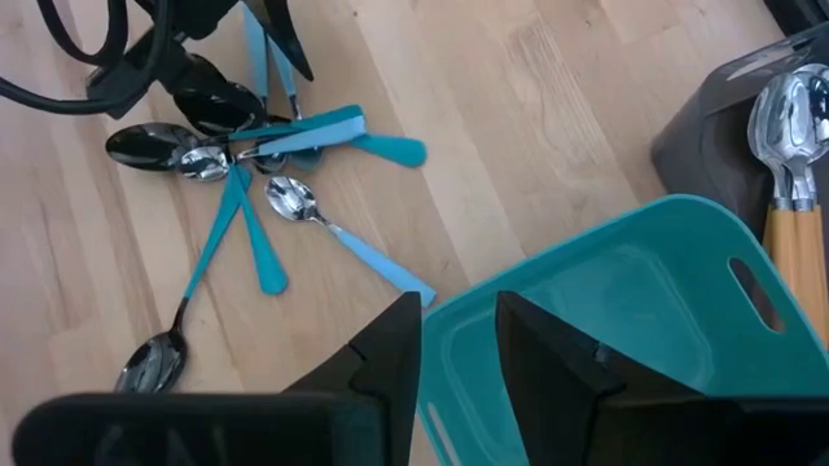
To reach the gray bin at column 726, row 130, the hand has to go right.
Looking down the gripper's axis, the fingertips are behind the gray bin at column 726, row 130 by 0.23 metres.
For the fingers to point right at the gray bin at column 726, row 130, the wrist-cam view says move up.
